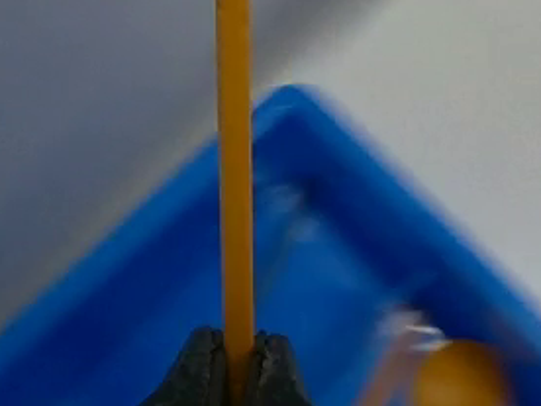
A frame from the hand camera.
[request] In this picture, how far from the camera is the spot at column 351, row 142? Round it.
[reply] ~30 cm
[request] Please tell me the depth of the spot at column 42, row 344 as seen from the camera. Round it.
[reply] ~29 cm
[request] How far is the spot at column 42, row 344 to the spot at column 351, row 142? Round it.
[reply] ~14 cm
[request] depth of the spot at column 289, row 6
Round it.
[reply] ~39 cm
